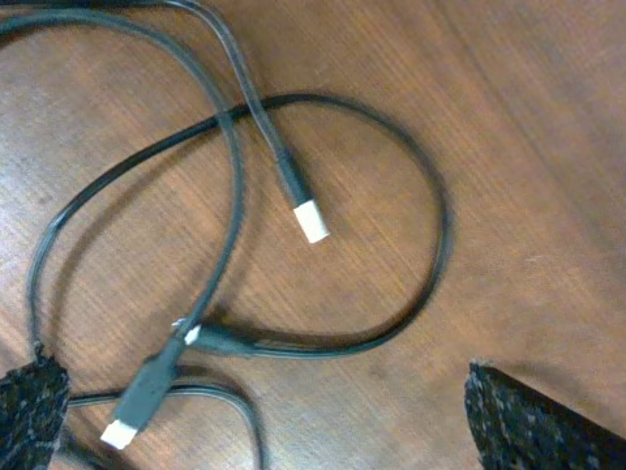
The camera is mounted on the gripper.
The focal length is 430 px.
**Question:** If I'm looking through this camera, how far away is the surface at (531, 153)? [cm]
**Answer:** 16.5 centimeters from the camera.

**Question:** What's the distance between the surface at (248, 42) and the surface at (531, 153)? [cm]
**Answer:** Approximately 11.1 centimeters.

**Question:** How far from the surface at (451, 330) is the surface at (553, 48)? [cm]
**Answer:** They're about 11.2 centimeters apart.

**Question:** From this vantage point, how far off is the surface at (248, 42)? [cm]
**Answer:** Looks like 14.4 centimeters.

**Question:** The surface at (68, 38) — depth? [cm]
**Answer:** Looks like 13.2 centimeters.

**Question:** Quick sanity check: the surface at (553, 48) more than 8 centimeters out from the camera? Yes or no?
**Answer:** yes

